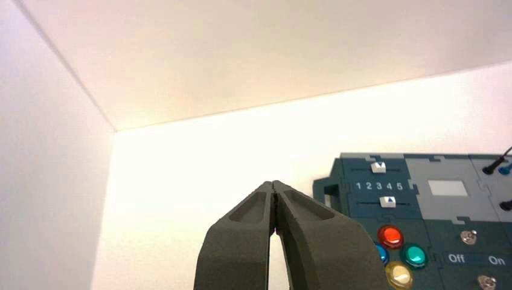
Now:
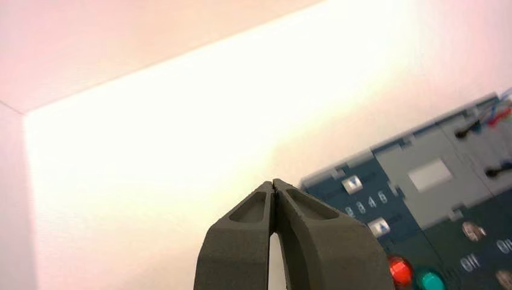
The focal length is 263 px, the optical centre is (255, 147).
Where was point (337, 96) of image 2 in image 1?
hidden
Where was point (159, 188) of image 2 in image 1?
[214, 216]
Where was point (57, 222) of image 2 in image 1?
[121, 226]
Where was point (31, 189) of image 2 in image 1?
[107, 193]
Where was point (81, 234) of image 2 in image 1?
[138, 242]
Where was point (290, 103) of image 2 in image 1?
hidden
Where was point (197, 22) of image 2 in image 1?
[274, 83]
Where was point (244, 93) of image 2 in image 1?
[303, 148]
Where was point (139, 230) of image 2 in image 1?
[189, 251]
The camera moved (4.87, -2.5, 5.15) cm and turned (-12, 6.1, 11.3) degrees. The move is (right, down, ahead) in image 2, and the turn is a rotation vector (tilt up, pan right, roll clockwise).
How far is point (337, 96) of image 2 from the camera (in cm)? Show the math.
In image 1: hidden, so can't triangulate
Depth ≈ 46.7 cm
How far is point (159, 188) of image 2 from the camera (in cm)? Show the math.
In image 1: (214, 216)
Lens distortion: small
Corrected for the turn = (214, 216) rotated by (12, -6.1, -11.3) degrees = (196, 170)
Disparity in x = 196 - 159 = 37 px
Pixels from centre = 196 - 255 = -59 px
Depth = (focal length · move right - pixels from centre · move ahead) / disparity = (263 · 4.87 - (-59) · 5.15) / 37 = (1280.81 - (-303.85)) / 37 = 1584.66 / 37 = 42.8 cm
